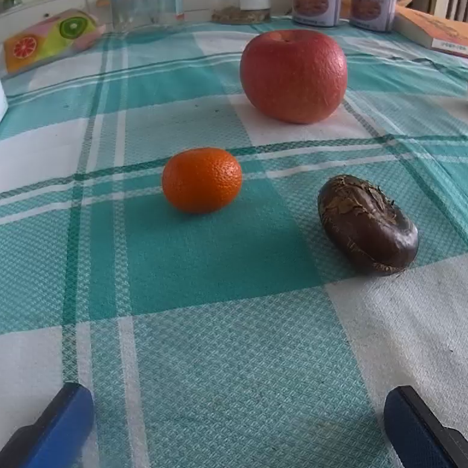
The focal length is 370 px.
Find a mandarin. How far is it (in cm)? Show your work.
Location: (202, 180)
Edge pixels: (161, 183), (242, 178)
Apparent span = √((242 - 161)² + (183 - 178)²) = 81 px
Actual span ≈ 3.5 cm
Depth = focal length × actual span / apparent span = 370 × 3.5 / 81 = 16.0 cm
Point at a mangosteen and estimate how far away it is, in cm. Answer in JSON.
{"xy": [368, 224], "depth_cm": 12.8}
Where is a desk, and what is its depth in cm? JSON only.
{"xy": [240, 368], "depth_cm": 12.1}
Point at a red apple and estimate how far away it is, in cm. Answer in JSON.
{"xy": [292, 74], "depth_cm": 18.1}
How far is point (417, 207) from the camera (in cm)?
17.2
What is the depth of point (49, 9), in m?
1.762
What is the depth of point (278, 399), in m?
0.115
